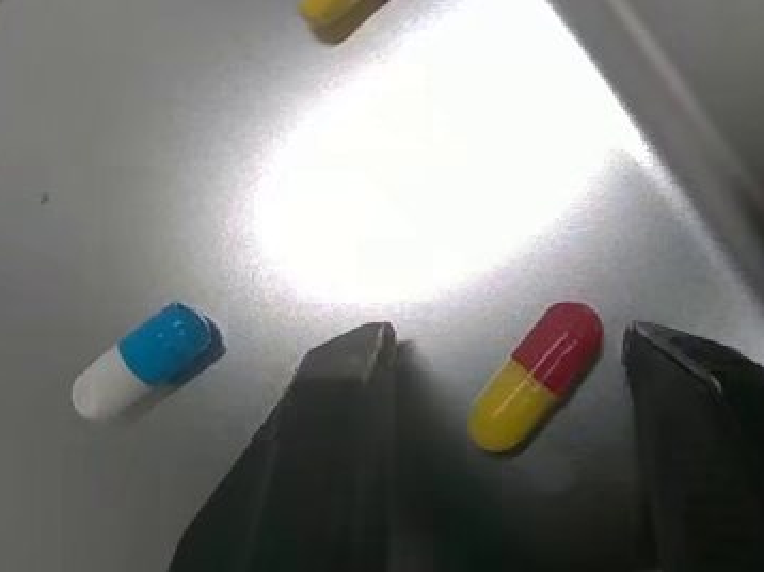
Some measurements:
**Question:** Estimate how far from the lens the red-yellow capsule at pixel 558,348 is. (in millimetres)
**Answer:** About 102 millimetres.

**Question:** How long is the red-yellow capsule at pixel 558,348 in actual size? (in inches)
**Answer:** About 0.9 inches.

